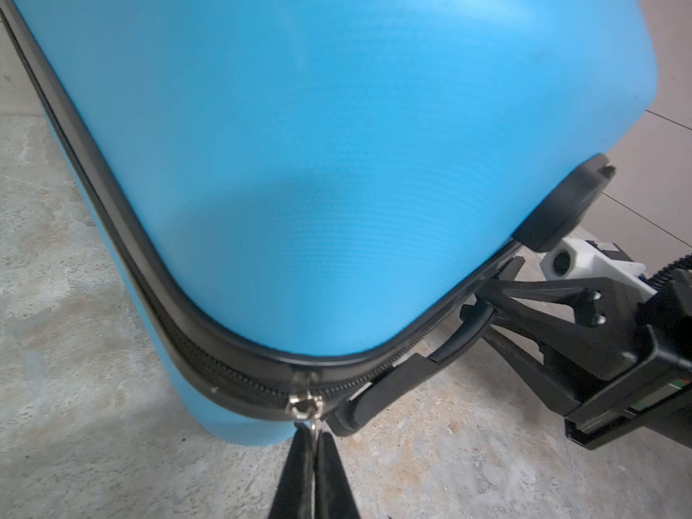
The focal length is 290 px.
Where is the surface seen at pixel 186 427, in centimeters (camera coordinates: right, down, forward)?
(-9.0, 8.8, 14.9)

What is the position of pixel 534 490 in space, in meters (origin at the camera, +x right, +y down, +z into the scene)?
(0.123, 0.143, 0.203)

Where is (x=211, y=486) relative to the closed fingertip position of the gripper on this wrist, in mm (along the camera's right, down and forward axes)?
(-56, 53, 46)

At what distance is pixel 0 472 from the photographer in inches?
4.32

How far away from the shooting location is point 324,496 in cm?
6.1

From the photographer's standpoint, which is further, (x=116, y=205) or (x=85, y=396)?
(x=85, y=396)

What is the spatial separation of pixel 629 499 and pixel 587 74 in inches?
11.35

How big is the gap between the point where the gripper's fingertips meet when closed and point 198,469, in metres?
0.094

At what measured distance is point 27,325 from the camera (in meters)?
0.153

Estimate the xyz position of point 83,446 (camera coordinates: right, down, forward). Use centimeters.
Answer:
(-13.3, 8.8, 12.7)

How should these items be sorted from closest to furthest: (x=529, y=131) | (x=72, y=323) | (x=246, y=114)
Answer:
(x=246, y=114) < (x=529, y=131) < (x=72, y=323)

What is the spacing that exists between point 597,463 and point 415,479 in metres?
0.158

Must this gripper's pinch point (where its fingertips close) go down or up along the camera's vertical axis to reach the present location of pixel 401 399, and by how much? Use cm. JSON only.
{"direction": "down", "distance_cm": 3.9}

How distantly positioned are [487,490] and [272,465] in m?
0.138

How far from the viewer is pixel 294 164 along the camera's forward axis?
0.050 meters

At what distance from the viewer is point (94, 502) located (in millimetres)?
116

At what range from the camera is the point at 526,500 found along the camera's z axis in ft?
0.644

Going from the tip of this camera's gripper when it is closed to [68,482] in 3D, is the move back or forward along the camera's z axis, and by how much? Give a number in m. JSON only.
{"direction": "forward", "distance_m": 0.026}

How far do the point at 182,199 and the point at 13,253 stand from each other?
0.234 m

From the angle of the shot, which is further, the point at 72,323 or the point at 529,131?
the point at 72,323

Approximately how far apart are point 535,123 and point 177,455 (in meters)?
0.193

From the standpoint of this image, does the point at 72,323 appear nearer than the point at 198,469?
No

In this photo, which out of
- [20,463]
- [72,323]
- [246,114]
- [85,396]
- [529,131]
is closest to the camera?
[246,114]

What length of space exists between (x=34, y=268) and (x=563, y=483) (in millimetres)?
394

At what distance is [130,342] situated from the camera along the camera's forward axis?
168 mm

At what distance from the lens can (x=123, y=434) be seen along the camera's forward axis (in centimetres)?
13.7

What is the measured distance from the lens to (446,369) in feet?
0.802
